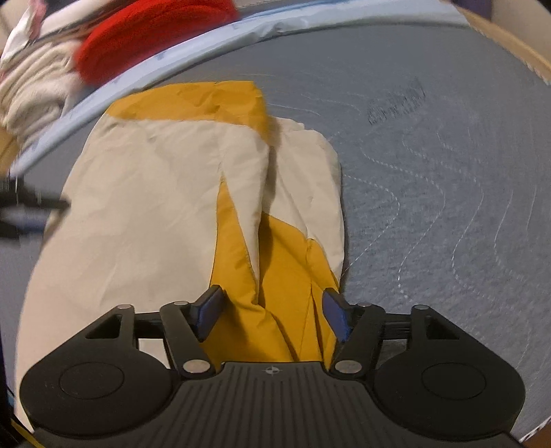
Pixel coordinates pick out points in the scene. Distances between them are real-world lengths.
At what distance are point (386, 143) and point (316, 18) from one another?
1.800 feet

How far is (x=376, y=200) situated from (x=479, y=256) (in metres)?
0.12

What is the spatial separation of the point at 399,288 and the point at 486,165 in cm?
20.4

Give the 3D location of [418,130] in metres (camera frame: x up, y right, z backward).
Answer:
(0.131, 0.186, -0.281)

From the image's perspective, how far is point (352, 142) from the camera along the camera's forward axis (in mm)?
292

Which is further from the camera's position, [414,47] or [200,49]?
[200,49]

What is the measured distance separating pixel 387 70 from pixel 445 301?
1.307 ft

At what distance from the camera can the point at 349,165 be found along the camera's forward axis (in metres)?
0.28

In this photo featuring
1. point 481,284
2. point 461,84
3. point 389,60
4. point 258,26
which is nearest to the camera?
point 481,284

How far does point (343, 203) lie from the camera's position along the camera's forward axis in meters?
0.25

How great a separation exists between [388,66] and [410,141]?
22.4 centimetres

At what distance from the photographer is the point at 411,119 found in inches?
11.56

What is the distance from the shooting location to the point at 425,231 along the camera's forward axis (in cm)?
21.6

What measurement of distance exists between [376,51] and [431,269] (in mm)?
467

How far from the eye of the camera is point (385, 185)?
252mm

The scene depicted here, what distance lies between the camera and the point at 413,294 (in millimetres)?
192

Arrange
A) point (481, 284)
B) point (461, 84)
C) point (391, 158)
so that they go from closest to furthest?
point (481, 284) < point (391, 158) < point (461, 84)

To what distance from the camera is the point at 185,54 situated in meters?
0.57

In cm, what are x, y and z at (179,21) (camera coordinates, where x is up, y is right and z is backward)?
(65.3, -29.8, -56.9)

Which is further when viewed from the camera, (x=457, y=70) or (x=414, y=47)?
(x=414, y=47)

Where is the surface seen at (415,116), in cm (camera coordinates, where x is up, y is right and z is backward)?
(15.8, 19.4, -29.5)

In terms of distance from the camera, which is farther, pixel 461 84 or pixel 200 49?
pixel 200 49

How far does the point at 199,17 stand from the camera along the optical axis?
0.57m
